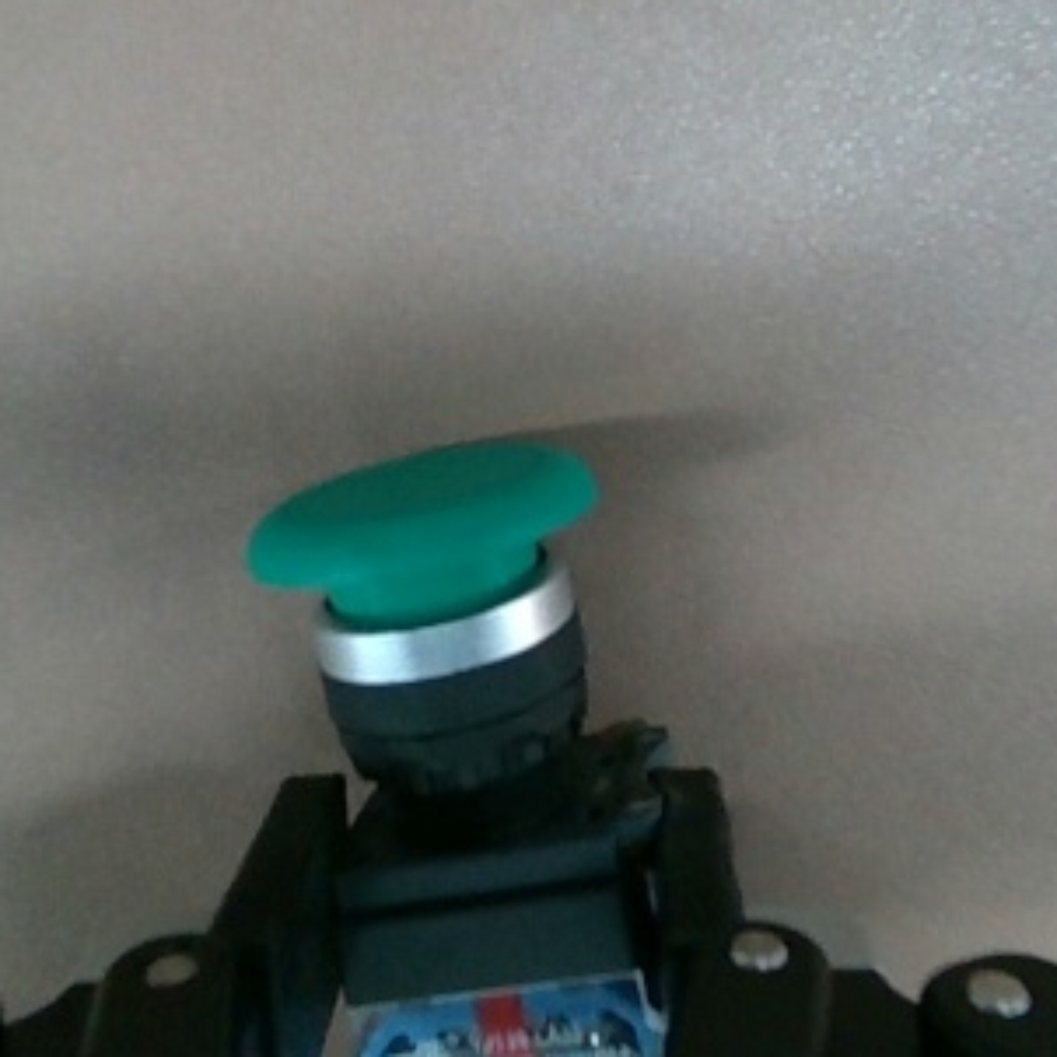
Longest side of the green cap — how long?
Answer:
Around 37 millimetres long.
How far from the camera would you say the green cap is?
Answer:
I'd estimate 141 millimetres.
